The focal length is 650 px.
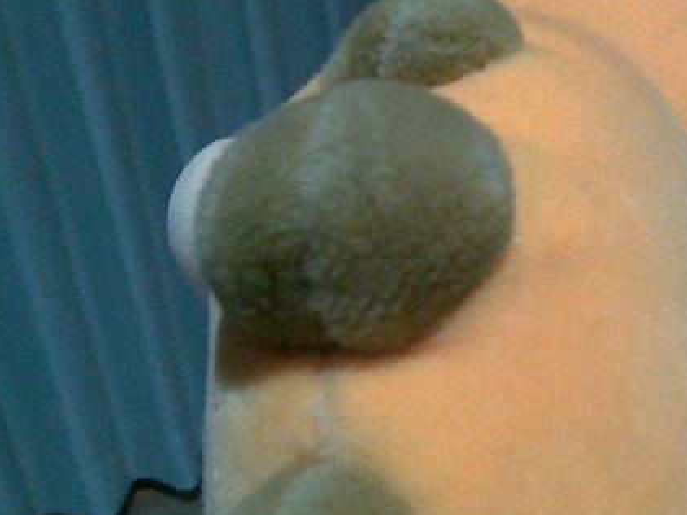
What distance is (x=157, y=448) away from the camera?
1170 mm

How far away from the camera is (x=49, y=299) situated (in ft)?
3.406

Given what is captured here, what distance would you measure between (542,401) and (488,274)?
15 millimetres

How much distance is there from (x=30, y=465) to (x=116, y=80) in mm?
623

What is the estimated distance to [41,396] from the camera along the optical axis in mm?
1055

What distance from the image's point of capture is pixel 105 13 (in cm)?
103.9

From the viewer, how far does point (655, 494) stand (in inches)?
2.66

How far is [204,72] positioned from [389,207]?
3.712 feet

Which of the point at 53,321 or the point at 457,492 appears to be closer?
the point at 457,492

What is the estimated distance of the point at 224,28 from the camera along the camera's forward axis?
3.739 feet

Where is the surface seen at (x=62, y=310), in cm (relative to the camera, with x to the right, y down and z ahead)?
(-43.3, 8.4, 105.2)

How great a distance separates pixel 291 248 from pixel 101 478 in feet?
3.876

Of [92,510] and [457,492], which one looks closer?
[457,492]

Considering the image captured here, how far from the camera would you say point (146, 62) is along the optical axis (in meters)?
1.083

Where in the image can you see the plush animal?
(591, 365)

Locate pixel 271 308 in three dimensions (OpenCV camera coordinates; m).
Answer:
(-0.008, 0.006, 0.071)

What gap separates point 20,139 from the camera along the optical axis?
39.20 inches

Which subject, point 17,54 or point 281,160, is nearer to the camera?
point 281,160
